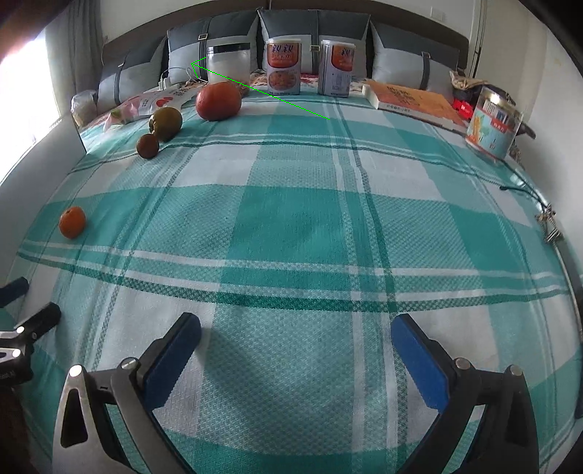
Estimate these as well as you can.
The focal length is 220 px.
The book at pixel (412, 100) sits 32.6 cm from the camera.
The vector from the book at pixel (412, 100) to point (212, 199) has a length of 42.5 cm.
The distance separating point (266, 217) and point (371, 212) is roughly 7.7 cm.
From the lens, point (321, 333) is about 10.8 cm away.
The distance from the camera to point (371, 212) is 16.0 cm.
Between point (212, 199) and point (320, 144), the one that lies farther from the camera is point (320, 144).
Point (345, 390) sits 9.0 cm from the camera.
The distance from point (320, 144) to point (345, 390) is 22.3 cm.
